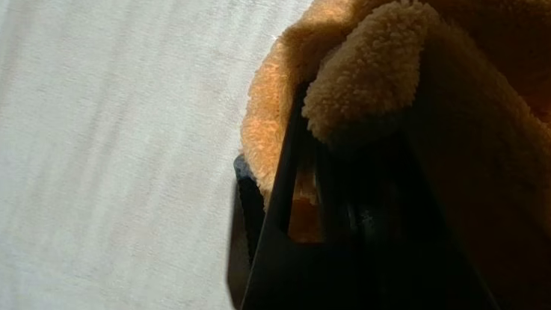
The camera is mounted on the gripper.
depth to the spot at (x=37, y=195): 19.0 centimeters
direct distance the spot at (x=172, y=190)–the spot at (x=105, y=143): 3.0 centimeters
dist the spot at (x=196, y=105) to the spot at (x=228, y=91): 1.3 centimeters
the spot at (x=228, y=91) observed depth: 16.6 centimeters
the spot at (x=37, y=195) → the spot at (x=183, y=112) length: 6.8 centimeters
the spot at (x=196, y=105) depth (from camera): 16.9 centimeters
